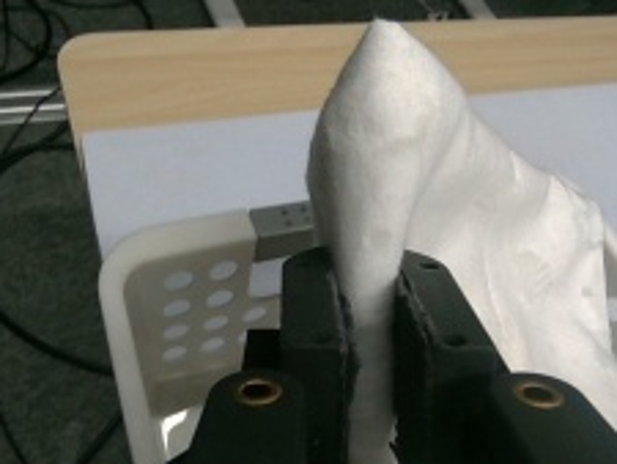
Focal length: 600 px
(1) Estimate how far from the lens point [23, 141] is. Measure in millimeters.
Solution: 1127 mm
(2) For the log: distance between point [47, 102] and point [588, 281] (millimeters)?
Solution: 1212 mm
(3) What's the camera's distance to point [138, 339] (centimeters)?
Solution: 16.8 cm
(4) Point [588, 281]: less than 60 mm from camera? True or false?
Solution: false
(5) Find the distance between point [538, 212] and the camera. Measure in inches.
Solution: 5.9 in
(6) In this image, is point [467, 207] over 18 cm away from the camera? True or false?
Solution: false
